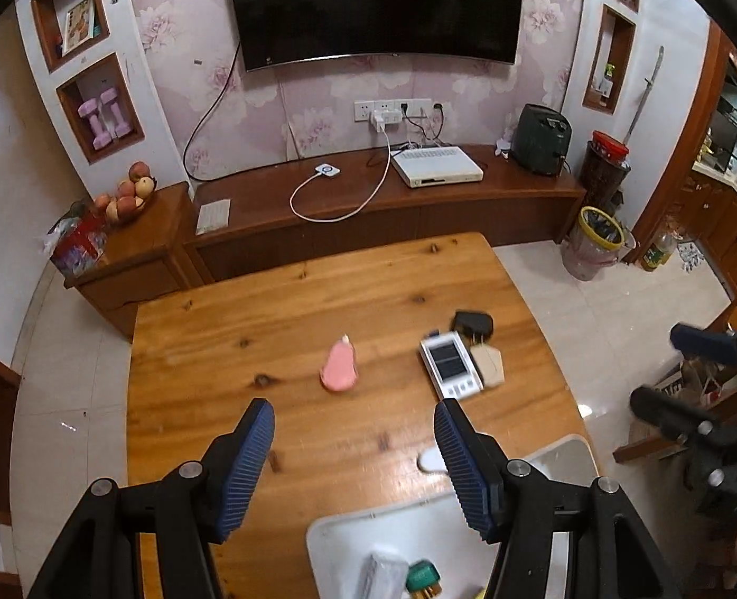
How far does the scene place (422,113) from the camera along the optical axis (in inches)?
47.21

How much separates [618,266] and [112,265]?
2308mm

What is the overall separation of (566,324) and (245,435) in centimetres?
142.1

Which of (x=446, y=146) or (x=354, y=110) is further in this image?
(x=446, y=146)

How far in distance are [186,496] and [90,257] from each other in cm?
113.5

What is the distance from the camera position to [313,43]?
830 millimetres

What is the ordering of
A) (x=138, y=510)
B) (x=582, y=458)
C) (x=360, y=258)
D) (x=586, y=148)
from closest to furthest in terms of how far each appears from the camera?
1. (x=138, y=510)
2. (x=582, y=458)
3. (x=360, y=258)
4. (x=586, y=148)

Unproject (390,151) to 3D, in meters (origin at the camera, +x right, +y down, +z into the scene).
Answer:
(0.091, -0.591, 1.206)

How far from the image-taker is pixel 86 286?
813mm

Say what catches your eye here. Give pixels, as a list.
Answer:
- television [377, 10]

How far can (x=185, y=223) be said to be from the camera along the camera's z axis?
99.4cm

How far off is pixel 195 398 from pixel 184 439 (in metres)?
0.059

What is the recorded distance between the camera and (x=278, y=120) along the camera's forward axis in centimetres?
109.0

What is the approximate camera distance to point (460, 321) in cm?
43.1

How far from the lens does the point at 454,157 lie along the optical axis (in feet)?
3.911

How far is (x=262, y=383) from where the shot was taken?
0.399 m

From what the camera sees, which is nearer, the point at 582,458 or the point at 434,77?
the point at 582,458

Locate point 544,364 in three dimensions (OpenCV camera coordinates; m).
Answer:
(0.257, 0.090, 0.415)
